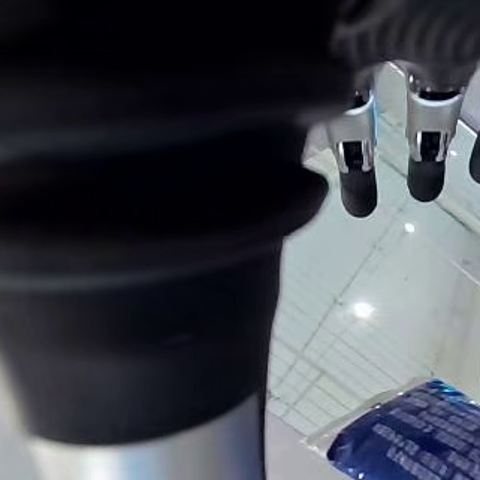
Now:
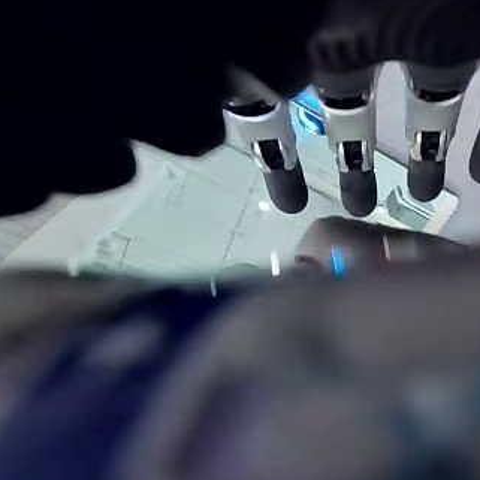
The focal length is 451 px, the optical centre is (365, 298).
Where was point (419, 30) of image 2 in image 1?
on the gripper
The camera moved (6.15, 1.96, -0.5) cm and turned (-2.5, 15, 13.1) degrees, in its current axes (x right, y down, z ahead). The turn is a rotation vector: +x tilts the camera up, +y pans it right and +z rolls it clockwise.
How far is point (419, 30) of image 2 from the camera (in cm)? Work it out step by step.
Match in image 1: it moves with the camera, so can't triangulate
Depth by eye ≈ 6.7 cm
